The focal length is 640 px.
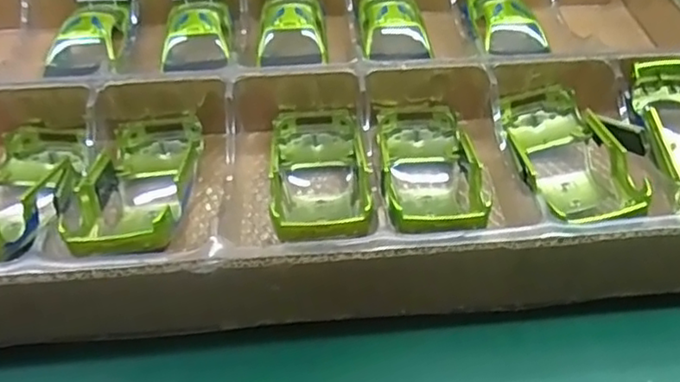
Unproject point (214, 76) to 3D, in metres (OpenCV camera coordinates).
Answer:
(-0.076, -0.070, 0.396)

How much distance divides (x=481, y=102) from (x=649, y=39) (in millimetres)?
189

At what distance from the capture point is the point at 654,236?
0.984 ft

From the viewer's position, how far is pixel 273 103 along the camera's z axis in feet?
1.351

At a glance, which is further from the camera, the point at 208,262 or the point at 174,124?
the point at 174,124

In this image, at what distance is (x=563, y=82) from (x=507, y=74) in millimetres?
37

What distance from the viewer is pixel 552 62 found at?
41.1 cm

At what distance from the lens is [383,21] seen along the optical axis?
18.20 inches

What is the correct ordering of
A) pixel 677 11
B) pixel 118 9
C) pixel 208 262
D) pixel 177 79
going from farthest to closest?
pixel 118 9 → pixel 677 11 → pixel 177 79 → pixel 208 262

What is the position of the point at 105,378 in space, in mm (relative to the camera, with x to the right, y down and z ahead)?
(-111, 89, 312)

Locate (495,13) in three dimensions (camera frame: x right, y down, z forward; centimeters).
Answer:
(11.4, -13.0, 46.2)

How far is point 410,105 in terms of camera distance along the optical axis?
16.68 inches

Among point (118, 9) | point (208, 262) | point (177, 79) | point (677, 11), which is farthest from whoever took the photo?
point (118, 9)

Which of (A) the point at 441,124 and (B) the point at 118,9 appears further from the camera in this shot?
(B) the point at 118,9

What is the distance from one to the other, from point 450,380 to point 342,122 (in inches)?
7.29

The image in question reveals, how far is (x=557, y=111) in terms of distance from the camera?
0.410 m

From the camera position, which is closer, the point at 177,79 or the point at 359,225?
the point at 359,225

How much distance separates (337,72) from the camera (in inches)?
15.82

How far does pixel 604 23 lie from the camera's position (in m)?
0.526

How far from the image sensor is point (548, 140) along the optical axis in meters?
0.397

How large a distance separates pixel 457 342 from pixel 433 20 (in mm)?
290

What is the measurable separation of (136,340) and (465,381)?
0.161 metres

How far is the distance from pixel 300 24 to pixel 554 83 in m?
0.182
